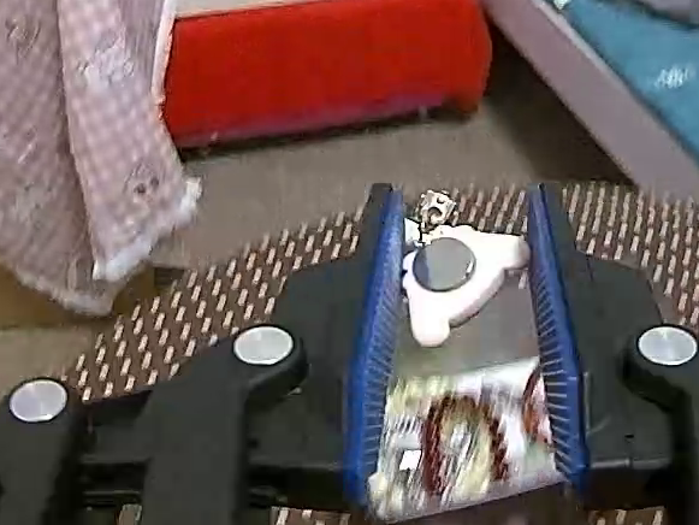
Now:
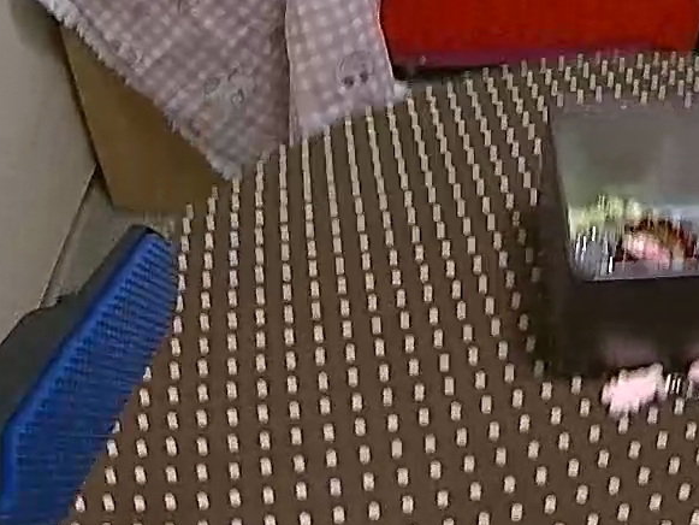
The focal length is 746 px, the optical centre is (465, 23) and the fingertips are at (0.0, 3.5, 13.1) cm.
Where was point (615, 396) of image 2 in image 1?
out of view
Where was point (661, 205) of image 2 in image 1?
[461, 376]
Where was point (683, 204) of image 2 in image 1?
[483, 368]
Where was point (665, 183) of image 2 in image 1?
[464, 346]
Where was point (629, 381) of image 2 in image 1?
out of view
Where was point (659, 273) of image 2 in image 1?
[471, 500]
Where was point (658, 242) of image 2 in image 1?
[463, 426]
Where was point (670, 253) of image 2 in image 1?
[475, 438]
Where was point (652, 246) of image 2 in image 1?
[457, 432]
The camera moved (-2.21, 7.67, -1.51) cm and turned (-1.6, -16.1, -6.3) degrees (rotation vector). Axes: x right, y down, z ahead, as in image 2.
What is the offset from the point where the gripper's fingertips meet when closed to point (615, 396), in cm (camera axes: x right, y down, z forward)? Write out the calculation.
In image 1: out of view, so can't triangulate
Depth ≈ 24.9 cm
Right of the camera ≈ 5.6 cm
Down from the camera ≈ 13.9 cm
Offset = (right, down, depth) - fingertips = (5.6, 13.9, 24.9) - (0.0, 3.5, 13.1) = (5.6, 10.4, 11.8) cm
Would closing now pinch that exact spot? no
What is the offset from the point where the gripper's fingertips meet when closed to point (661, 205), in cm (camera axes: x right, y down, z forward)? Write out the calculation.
In image 1: (461, 376)
Lens distortion: too large to triangulate
Depth ≈ 33.8 cm
Right of the camera ≈ 9.3 cm
Down from the camera ≈ 8.6 cm
Offset = (right, down, depth) - fingertips = (9.3, 8.6, 33.8) - (0.0, 3.5, 13.1) = (9.3, 5.1, 20.7) cm
Would closing now pinch that exact spot? no
